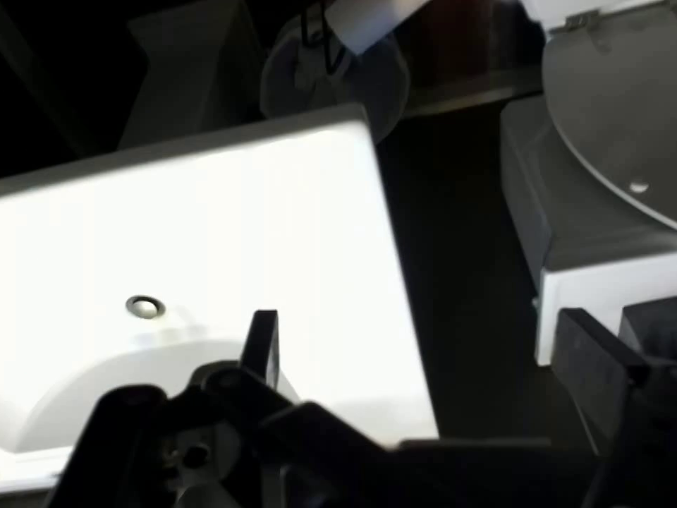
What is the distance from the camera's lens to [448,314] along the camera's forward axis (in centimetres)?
108.5

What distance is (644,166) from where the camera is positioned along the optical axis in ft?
2.260

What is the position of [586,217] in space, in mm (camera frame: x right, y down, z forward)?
(372, -54, 789)

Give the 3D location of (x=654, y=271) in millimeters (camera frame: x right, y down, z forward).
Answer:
(452, 25, 755)

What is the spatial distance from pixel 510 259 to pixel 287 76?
63.6cm

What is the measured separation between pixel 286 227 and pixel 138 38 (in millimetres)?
1036

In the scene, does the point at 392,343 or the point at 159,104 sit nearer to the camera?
the point at 392,343

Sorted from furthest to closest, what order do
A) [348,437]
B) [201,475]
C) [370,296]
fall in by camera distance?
[370,296]
[201,475]
[348,437]

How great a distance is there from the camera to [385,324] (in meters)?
0.507

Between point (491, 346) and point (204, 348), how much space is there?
1.865ft

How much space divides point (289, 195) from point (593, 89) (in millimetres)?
601

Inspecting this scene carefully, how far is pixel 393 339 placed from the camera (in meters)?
0.528

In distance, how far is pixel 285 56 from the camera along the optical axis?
110.8 cm

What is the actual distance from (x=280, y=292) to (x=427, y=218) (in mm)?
840

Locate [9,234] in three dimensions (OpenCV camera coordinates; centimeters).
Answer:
(-26.1, -1.5, 40.4)

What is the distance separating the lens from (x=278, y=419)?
0.093m

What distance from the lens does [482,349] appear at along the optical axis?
3.351 ft

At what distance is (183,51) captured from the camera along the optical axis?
1.191 metres

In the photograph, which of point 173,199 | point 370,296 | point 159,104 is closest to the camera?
point 173,199

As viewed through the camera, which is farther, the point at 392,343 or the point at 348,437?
the point at 392,343

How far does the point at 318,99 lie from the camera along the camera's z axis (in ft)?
3.868

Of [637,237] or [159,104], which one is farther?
[159,104]

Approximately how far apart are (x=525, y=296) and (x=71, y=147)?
4.011 feet
